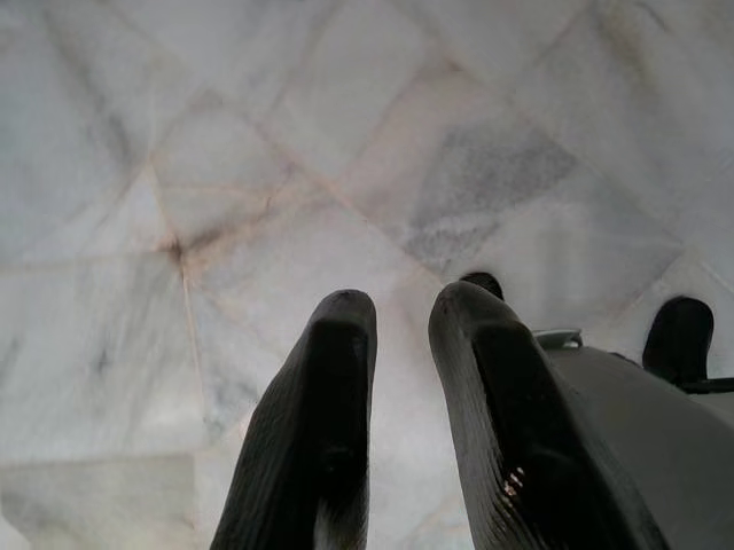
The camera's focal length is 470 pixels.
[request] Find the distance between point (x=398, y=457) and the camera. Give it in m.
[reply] About 0.667 meters.
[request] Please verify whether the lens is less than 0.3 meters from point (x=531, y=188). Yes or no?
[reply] No.
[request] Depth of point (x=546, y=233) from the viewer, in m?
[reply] About 0.636 meters.
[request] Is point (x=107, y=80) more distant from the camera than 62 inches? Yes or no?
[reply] No.
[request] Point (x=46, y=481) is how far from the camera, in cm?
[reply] About 74.5 centimeters.
